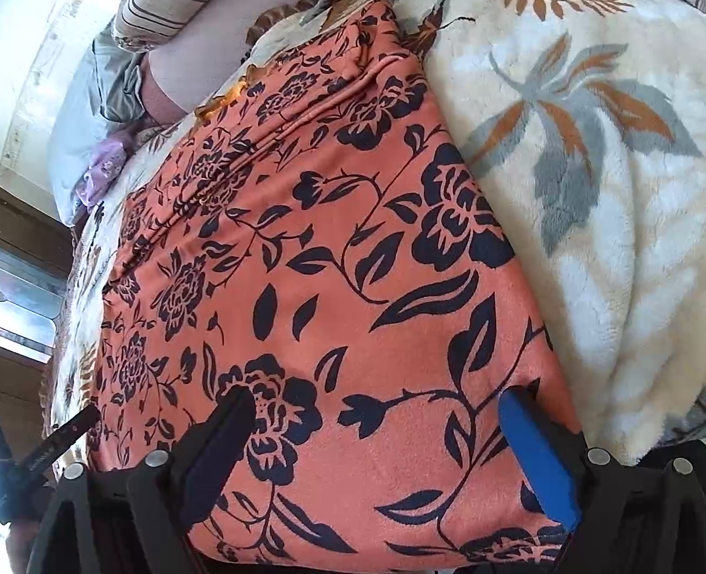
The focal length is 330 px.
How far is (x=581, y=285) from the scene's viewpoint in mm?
105

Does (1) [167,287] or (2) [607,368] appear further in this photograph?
(1) [167,287]

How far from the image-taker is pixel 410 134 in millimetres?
177

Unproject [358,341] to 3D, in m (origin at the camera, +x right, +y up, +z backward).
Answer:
(0.003, -0.024, -0.144)

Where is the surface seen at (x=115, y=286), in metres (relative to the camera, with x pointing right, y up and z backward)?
(-0.315, 0.002, -0.359)

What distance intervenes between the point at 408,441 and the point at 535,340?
0.202 ft

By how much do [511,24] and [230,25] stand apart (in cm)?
56.9

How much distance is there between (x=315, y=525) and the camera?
0.123 metres

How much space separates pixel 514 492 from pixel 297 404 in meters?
0.102

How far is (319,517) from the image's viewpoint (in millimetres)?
124

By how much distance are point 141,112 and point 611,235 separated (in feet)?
3.036

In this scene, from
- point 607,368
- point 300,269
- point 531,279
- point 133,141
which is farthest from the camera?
point 133,141

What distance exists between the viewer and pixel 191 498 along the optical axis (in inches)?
2.45

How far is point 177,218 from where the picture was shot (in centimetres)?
32.2

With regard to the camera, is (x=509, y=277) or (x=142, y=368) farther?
(x=142, y=368)

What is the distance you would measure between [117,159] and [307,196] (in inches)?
28.84

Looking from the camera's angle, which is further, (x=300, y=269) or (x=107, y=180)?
(x=107, y=180)

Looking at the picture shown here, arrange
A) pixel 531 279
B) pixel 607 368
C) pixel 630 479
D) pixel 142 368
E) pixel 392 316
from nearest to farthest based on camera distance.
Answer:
1. pixel 630 479
2. pixel 607 368
3. pixel 531 279
4. pixel 392 316
5. pixel 142 368

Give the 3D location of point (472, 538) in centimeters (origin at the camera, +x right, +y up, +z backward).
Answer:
(4.2, -9.2, -9.1)

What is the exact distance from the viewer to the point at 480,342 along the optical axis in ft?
0.384

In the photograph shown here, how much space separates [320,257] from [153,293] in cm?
20.9

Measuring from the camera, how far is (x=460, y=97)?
17.1 cm

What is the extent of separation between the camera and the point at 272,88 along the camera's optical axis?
31.6cm
